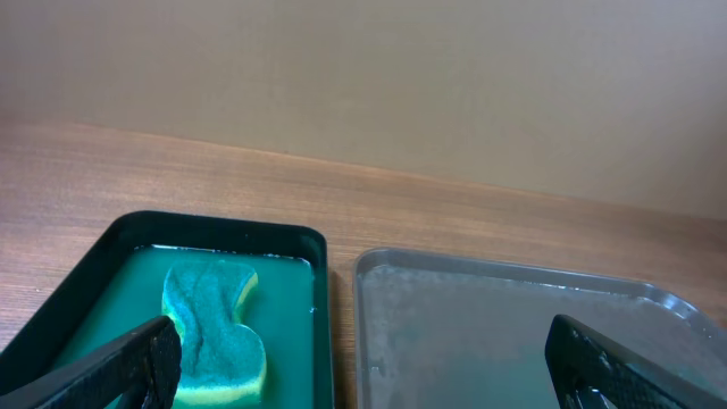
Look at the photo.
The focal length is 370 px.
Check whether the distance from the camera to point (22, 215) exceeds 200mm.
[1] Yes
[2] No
1
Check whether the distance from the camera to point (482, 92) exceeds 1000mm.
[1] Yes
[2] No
2
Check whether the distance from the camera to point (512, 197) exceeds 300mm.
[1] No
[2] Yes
2
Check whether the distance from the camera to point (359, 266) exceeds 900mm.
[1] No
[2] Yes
1
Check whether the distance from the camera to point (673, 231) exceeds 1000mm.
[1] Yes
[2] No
2
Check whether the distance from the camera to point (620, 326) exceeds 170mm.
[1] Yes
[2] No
1
